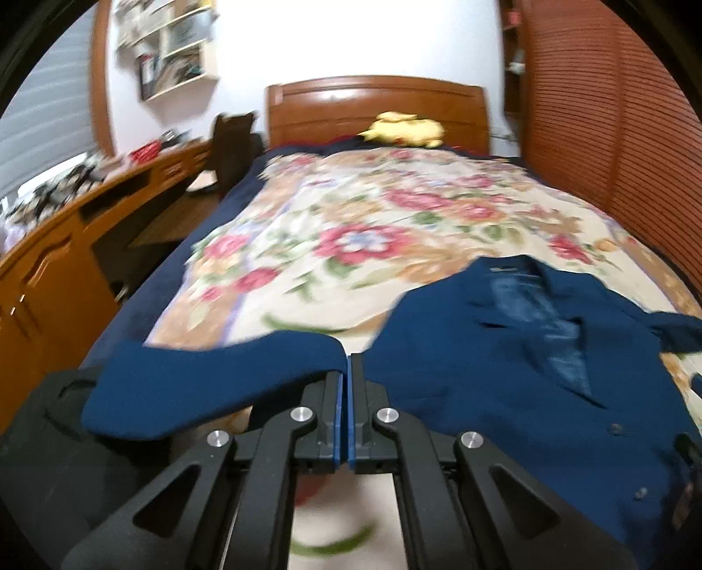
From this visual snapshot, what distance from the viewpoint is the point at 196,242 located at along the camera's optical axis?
2.001ft

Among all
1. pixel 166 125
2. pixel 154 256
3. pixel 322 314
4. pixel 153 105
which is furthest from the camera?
pixel 166 125

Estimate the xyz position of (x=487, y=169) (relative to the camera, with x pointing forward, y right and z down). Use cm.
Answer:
(112.5, 69.2, -61.3)

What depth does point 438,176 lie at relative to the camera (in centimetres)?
102.8

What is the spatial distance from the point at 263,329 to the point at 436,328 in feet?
0.757

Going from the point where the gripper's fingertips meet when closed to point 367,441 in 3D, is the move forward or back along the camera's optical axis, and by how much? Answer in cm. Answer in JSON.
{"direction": "back", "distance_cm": 6.1}

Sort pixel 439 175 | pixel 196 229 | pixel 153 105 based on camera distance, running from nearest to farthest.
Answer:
pixel 196 229 → pixel 439 175 → pixel 153 105

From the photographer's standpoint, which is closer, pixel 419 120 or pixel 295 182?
pixel 295 182

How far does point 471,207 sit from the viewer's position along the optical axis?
2.365 feet

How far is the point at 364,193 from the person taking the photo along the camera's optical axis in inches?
32.47

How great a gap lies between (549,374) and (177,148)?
75.67 inches

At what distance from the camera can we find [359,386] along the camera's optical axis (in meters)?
0.094

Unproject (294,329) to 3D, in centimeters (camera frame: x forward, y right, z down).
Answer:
(36.0, -7.5, 5.2)

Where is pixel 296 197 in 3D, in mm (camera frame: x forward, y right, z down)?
(835, -172, -308)

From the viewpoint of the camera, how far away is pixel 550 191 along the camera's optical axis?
787 mm

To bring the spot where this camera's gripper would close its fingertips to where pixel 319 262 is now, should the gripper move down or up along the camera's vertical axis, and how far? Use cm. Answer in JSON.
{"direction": "up", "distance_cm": 8.9}

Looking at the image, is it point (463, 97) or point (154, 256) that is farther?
point (463, 97)

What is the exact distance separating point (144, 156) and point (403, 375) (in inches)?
65.42

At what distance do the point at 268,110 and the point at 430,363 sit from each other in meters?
1.716

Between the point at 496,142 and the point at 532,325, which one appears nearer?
the point at 532,325

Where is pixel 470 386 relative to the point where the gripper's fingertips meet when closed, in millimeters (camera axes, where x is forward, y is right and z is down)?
(94, 113, 54)

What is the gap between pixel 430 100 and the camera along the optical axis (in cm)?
132.1

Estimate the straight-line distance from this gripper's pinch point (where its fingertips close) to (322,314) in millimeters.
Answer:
255

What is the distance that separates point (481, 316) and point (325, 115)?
1.536 meters

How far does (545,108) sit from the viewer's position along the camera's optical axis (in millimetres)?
903

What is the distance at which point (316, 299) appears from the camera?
0.408 metres

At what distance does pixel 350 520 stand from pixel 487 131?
6.566ft
